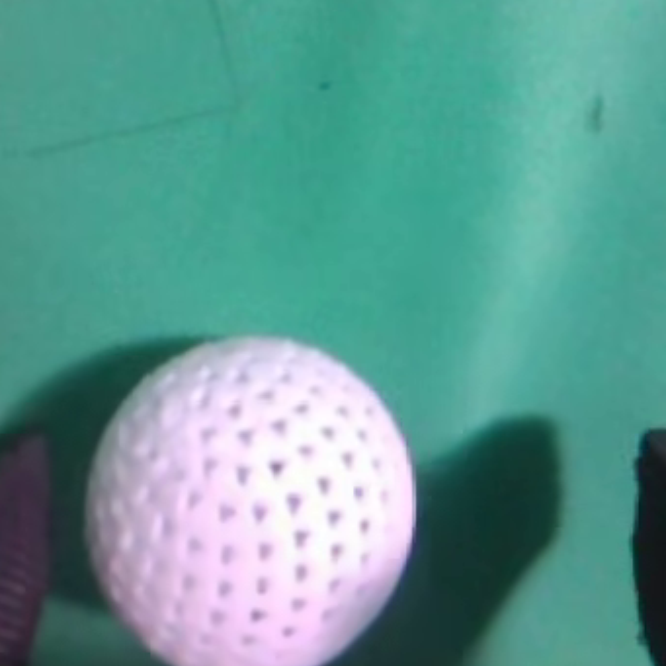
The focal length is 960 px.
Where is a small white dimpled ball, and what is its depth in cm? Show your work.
Position in the image: (252, 502)
Endpoints: (131, 628), (370, 389)
Apparent size = √((370 - 131)² + (628 - 389)²) = 338 px
Real size ≈ 4.0 cm
Distance from the camera = focal length × real size / apparent size = 960 × 4.0 / 338 = 11.4 cm
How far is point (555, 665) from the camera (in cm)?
15.5
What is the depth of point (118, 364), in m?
0.14
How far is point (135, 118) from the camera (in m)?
0.14
